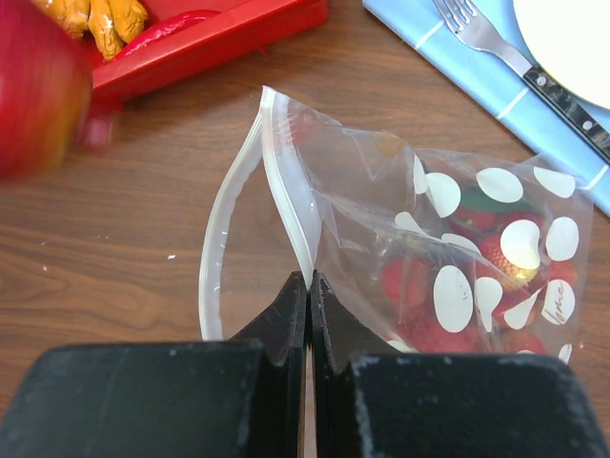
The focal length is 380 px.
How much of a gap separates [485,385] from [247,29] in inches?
11.11

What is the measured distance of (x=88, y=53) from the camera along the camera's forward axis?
1.152ft

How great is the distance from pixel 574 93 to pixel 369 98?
0.148 metres

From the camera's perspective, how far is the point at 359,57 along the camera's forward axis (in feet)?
1.010

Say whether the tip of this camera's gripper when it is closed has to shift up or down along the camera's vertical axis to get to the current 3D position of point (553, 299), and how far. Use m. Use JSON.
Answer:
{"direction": "down", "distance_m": 0.033}

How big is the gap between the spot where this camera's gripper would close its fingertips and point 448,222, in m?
0.180

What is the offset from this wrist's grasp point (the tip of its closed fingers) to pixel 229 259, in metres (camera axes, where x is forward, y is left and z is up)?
(0.200, 0.076, -0.004)

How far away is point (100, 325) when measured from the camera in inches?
15.24

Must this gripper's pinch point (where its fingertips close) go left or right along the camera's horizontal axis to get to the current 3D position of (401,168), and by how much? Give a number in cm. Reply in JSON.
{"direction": "right", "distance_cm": 7.4}

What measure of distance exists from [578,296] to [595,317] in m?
0.021

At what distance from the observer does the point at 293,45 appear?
0.318 metres

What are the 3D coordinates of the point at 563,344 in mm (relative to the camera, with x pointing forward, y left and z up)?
(296, -201, -88)

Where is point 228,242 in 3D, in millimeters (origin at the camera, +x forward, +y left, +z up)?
(348, 78, -7)

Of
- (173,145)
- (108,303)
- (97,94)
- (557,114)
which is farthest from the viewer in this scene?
(108,303)

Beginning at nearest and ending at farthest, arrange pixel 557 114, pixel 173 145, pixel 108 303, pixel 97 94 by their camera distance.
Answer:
1. pixel 557 114
2. pixel 97 94
3. pixel 173 145
4. pixel 108 303

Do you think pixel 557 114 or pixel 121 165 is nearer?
pixel 557 114

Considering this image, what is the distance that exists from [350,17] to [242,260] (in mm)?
227

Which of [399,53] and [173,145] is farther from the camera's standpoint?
[173,145]

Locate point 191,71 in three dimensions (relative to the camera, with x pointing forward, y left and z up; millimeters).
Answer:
(328, 107, 144)

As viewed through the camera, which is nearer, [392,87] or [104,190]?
[392,87]

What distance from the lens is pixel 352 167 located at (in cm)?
30.3

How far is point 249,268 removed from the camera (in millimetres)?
346

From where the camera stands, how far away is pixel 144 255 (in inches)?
14.47

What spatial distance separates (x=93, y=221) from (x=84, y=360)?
0.398 metres

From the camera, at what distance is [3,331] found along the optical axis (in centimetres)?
41.4

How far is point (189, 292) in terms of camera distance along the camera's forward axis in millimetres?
362
